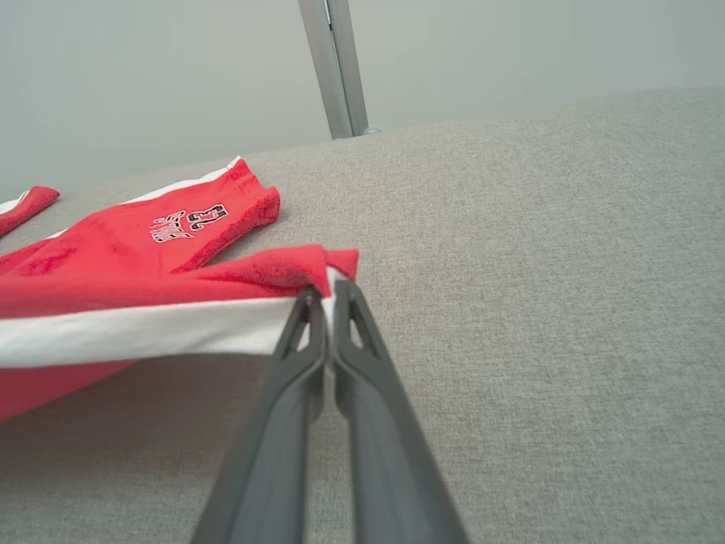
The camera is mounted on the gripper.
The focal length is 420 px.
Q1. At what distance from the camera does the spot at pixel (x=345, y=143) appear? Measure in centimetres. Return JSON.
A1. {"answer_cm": 42.2}

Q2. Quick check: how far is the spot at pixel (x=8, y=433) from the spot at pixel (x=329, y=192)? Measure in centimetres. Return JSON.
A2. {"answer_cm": 25.6}

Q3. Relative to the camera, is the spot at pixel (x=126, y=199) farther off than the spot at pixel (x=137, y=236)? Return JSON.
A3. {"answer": true}

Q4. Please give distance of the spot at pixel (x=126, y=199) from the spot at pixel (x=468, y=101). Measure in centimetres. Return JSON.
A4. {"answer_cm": 53.4}

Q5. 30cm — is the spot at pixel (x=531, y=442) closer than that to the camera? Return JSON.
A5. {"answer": true}

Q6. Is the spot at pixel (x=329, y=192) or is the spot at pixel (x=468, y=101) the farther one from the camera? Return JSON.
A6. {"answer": "spot at pixel (x=468, y=101)"}

